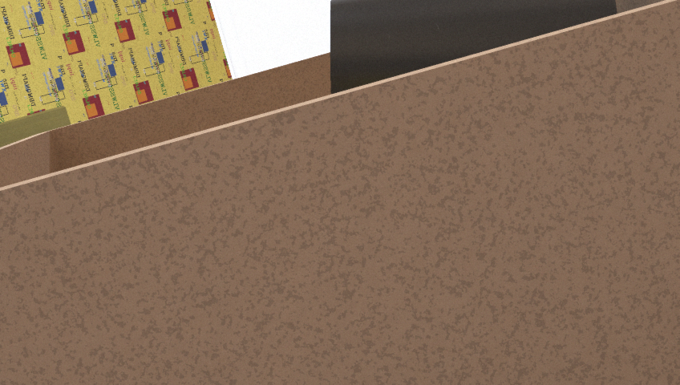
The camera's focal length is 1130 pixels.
the spot at (100, 281) observed depth (millimetres) = 163
the spot at (564, 58) distance from viewpoint (millimetres) = 164
direct distance the spot at (277, 100)–the spot at (351, 82) (millimetres) = 140
est. distance the spot at (426, 115) to the spot at (386, 318) (millimetres) = 31
far object the spot at (386, 318) vs the spot at (43, 0) = spot at (43, 0)
